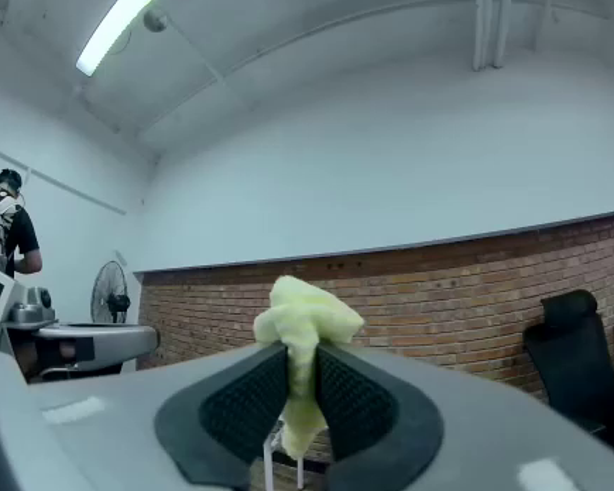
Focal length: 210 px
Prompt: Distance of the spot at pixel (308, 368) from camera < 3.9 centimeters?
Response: no

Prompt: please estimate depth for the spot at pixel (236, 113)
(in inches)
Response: 83.4 inches

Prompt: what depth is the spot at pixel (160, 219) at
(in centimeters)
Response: 214.4 centimeters

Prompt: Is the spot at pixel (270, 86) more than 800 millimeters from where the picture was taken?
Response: yes

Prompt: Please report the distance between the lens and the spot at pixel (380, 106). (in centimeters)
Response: 142.8 centimeters

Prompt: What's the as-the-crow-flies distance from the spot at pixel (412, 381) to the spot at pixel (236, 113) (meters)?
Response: 2.706 meters

